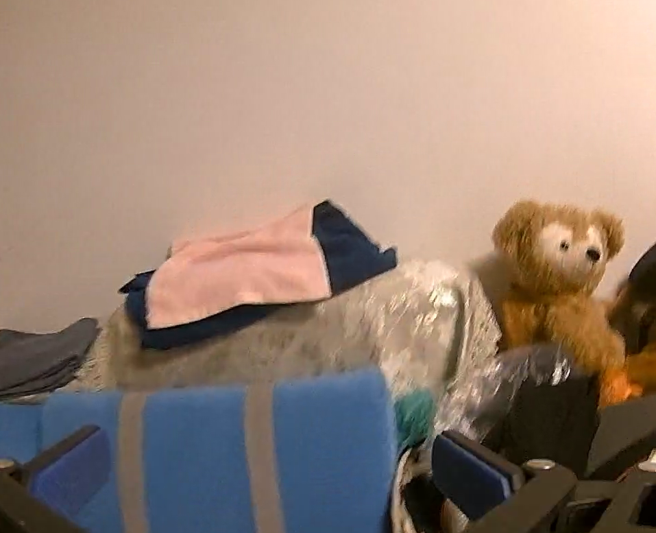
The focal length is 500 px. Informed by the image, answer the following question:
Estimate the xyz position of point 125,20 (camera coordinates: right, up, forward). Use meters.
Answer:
(-0.402, 0.517, 0.895)

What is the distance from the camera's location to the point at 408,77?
2.998ft

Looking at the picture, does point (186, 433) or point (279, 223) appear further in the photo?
point (279, 223)

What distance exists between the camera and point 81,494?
0.316 feet

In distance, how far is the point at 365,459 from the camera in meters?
0.686

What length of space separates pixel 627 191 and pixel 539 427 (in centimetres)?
62.6

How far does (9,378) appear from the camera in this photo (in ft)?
2.641

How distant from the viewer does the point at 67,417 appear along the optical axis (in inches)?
28.32

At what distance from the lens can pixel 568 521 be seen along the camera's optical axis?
75 mm

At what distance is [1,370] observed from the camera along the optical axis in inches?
32.80

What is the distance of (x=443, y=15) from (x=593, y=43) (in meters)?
0.331

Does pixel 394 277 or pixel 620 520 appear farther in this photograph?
pixel 394 277

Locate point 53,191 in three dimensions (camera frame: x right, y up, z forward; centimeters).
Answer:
(-57.3, 16.8, 94.5)

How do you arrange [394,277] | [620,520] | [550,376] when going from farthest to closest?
[394,277]
[550,376]
[620,520]

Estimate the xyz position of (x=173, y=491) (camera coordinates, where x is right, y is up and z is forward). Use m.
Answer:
(-0.226, -0.335, 0.676)

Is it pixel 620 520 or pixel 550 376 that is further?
pixel 550 376

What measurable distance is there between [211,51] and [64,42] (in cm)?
34.0

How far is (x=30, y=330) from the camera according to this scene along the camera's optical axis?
0.980 m

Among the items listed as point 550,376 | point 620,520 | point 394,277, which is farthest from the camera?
point 394,277

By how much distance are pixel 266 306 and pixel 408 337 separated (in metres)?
0.236

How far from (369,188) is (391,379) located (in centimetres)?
36.2

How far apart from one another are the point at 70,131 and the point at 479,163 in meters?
0.830

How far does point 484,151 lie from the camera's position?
940 millimetres
